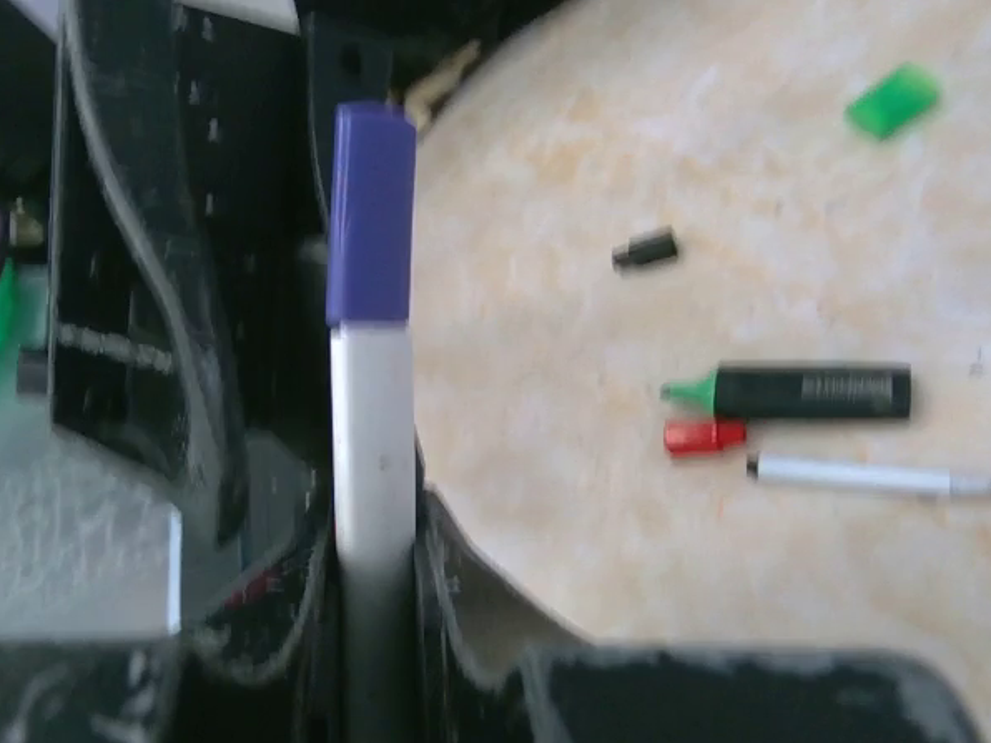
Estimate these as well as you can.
Operator: How long is it, the purple cap @ x=371, y=193 in cm?
Robot: The real-world length of the purple cap @ x=371, y=193 comes to approximately 3.0 centimetres.
Operator: Do you know how wide the purple cap @ x=371, y=193 is in cm?
Robot: The width of the purple cap @ x=371, y=193 is 1.1 centimetres.
Operator: Tell me the distance between the camera and the green cap @ x=690, y=393. [cm]
Robot: The green cap @ x=690, y=393 has a depth from the camera of 33.0 centimetres.
Operator: distance from camera to the white-barrelled pen @ x=769, y=467 in cm?
Robot: The distance from the camera to the white-barrelled pen @ x=769, y=467 comes out to 30.0 centimetres.
